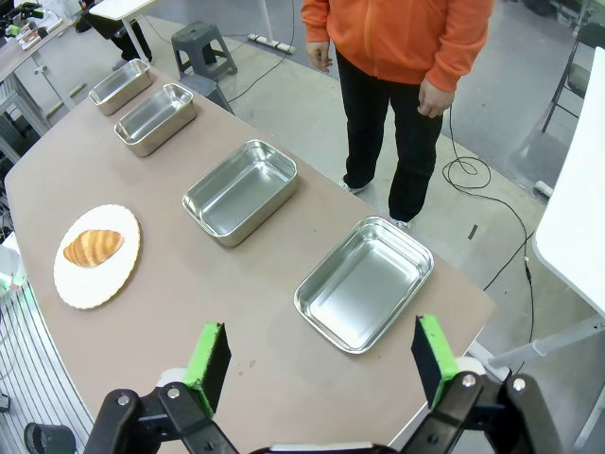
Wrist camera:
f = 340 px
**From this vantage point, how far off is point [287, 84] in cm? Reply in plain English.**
The depth is 214.3 cm.

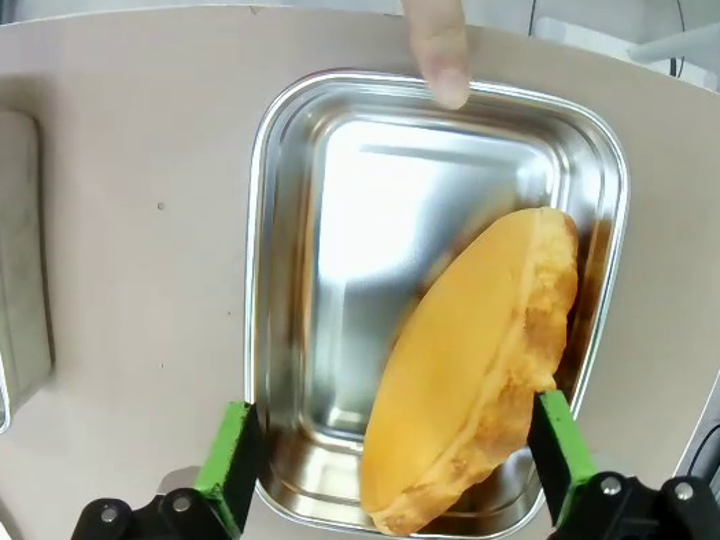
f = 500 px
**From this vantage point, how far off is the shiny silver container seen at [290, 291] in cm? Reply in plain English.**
The depth is 21.2 cm.

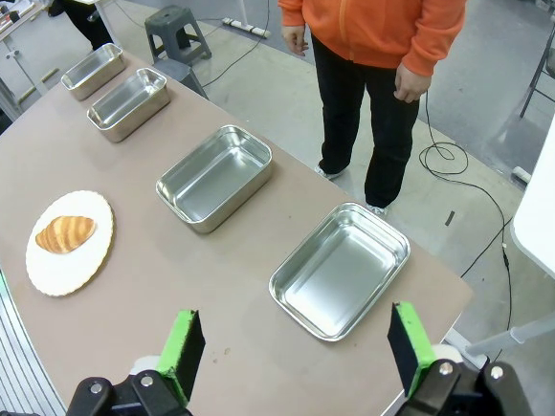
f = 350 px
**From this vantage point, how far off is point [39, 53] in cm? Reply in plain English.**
The depth is 266.9 cm.

